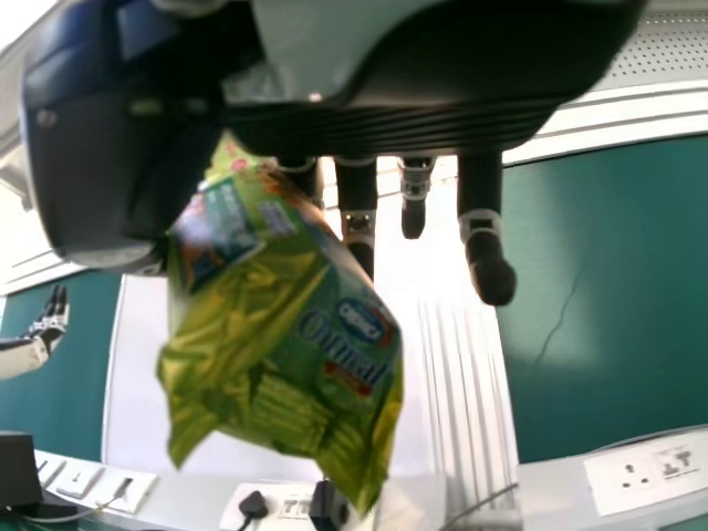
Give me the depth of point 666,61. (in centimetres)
68.4 cm
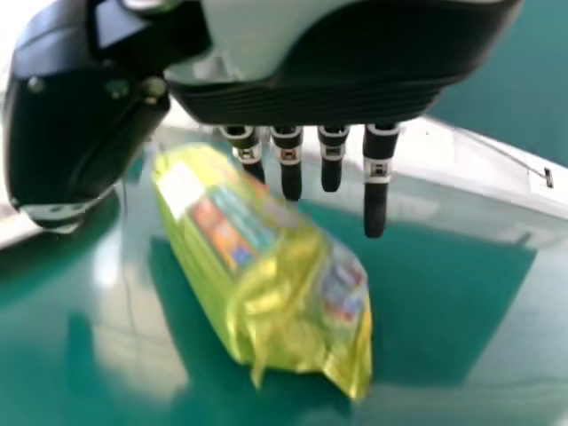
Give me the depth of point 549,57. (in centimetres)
54.6 cm
